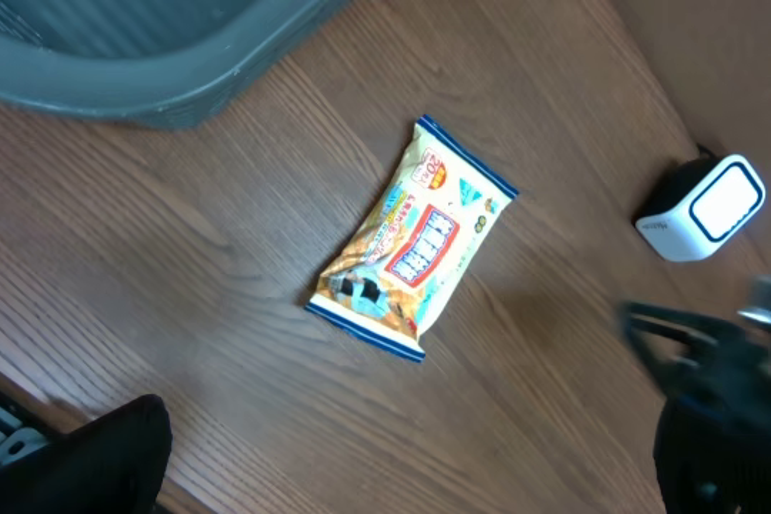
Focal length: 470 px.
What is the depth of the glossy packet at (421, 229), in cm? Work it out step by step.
Real size ≈ 21.6 cm
Edges: (360, 338), (466, 151)
Apparent size = √((466 - 360)² + (338 - 151)²) = 215 px
Depth = focal length · real size / apparent size = 470 · 21.6 / 215 = 47.2 cm
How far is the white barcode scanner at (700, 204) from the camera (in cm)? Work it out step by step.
Real size ≈ 10.5 cm
Edges: (671, 173), (729, 236)
Apparent size = √((729 - 671)² + (236 - 173)²) = 86 px
Depth = focal length · real size / apparent size = 470 · 10.5 / 86 = 57.4 cm
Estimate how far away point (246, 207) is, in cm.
42.6
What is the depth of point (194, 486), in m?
0.42
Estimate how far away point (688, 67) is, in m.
0.58
